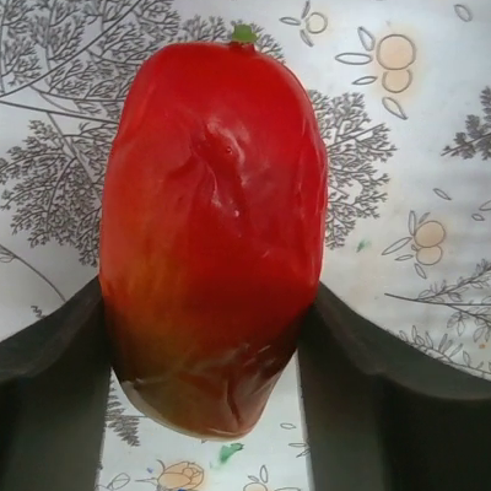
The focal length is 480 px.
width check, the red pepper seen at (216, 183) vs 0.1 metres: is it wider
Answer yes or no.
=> No
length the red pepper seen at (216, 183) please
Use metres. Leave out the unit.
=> 0.095
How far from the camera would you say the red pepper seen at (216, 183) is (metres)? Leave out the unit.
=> 0.099
